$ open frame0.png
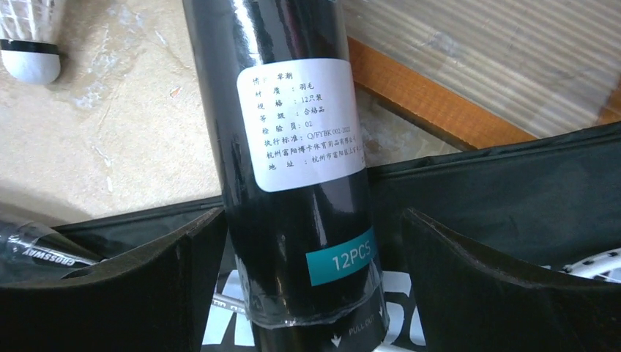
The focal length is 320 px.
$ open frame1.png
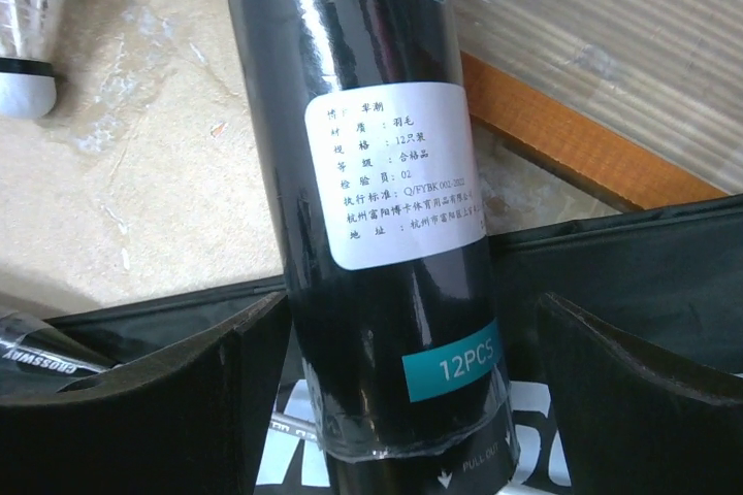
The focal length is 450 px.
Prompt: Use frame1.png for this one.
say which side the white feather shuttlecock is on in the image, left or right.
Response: left

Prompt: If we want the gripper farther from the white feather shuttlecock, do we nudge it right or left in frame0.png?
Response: right

